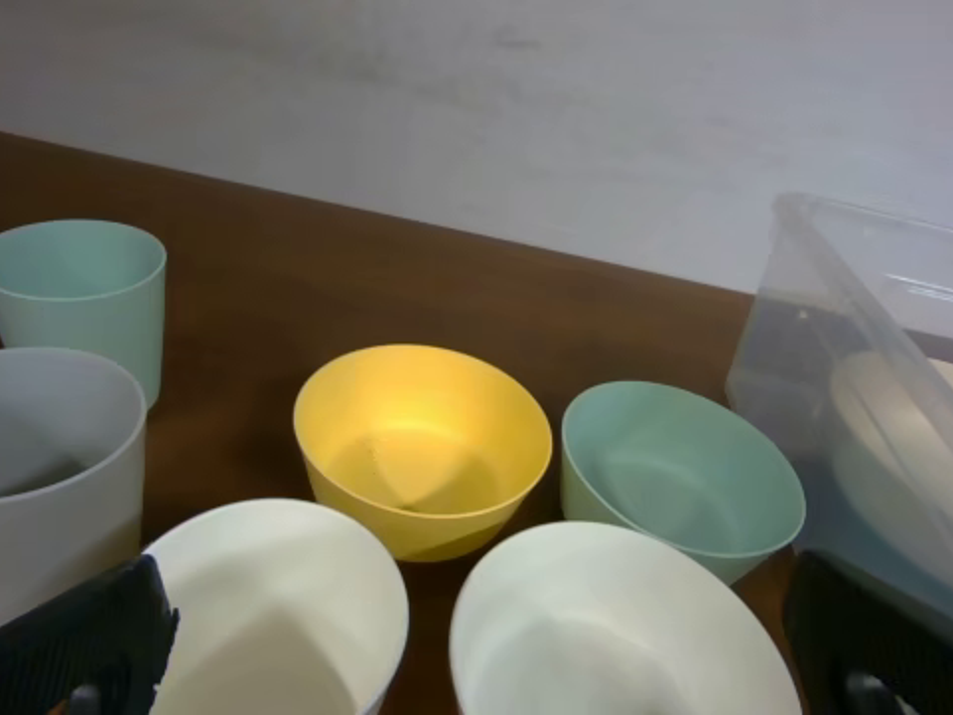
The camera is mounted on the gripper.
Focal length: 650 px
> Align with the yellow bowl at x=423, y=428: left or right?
Left
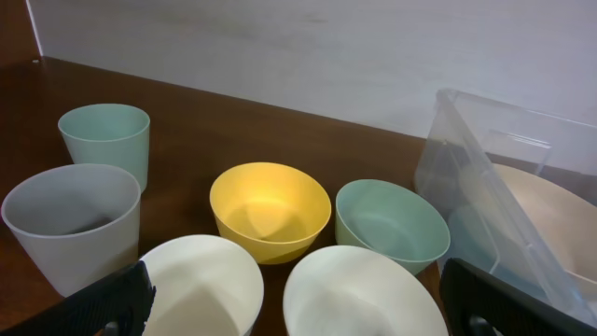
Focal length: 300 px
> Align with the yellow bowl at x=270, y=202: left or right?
Left
